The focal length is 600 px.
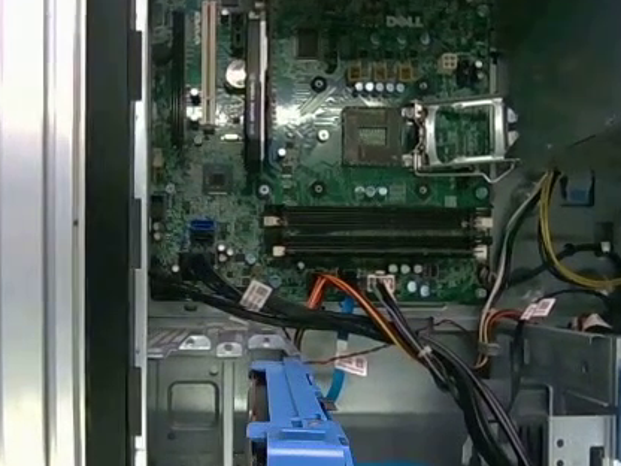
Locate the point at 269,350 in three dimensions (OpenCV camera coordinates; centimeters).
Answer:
(-1.9, 5.5, 27.5)

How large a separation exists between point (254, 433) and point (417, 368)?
317 mm

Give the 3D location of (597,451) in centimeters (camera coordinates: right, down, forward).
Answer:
(13.8, 10.6, 28.8)

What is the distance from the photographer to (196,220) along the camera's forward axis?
0.409 metres

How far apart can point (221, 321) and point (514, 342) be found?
19.5cm

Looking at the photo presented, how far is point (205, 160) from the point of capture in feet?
1.381

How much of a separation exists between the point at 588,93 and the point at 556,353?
14.5 centimetres

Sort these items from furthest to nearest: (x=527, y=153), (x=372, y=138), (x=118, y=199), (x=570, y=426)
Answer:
1. (x=372, y=138)
2. (x=527, y=153)
3. (x=570, y=426)
4. (x=118, y=199)

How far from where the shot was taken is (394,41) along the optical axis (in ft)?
1.457

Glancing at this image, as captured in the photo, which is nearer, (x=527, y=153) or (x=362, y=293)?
(x=362, y=293)

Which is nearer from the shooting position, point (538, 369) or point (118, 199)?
point (118, 199)

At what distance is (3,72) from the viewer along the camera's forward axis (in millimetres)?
427

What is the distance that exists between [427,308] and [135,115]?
0.847 ft

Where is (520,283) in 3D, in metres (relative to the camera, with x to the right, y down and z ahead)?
(0.154, 0.038, 0.449)

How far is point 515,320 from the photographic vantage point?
1.320 ft

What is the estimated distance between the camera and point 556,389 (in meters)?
0.346

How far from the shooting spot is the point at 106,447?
249mm

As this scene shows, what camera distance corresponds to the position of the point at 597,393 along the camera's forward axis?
30.7 cm

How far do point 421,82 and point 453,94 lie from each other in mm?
24

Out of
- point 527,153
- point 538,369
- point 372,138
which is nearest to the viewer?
point 538,369

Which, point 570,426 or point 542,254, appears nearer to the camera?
point 570,426

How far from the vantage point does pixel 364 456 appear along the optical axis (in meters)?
0.436

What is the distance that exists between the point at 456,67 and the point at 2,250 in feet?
1.155
